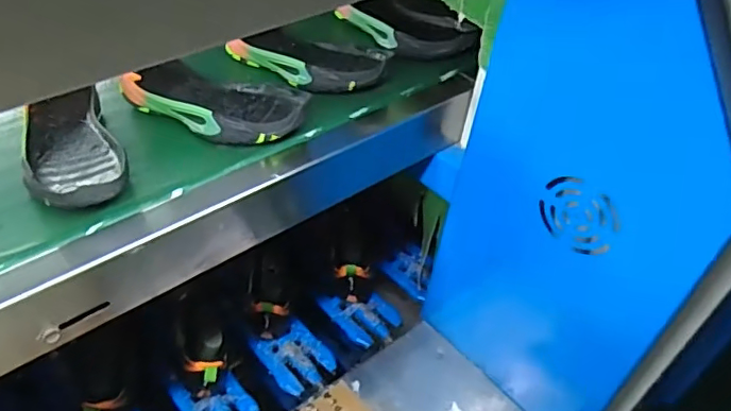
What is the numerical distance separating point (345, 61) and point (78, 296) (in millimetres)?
439

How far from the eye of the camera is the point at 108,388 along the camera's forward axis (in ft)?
2.57

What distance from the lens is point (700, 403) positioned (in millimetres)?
1488

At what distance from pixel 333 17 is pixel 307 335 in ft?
1.65

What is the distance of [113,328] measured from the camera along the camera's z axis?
769 mm

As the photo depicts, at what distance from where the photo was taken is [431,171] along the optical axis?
2.664ft

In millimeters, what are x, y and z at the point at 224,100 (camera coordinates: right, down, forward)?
(-167, -123, 675)

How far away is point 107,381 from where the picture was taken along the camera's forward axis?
0.78 meters

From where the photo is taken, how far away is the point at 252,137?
62.2 centimetres

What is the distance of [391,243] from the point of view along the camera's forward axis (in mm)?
1108

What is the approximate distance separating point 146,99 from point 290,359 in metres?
0.48

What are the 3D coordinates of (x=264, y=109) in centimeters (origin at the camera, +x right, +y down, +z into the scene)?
(-12.0, -11.0, 67.0)

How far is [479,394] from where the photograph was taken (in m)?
0.90

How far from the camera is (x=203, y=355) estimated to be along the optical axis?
799 millimetres

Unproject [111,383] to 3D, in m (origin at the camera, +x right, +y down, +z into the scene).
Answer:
(-0.352, 0.244, 0.783)
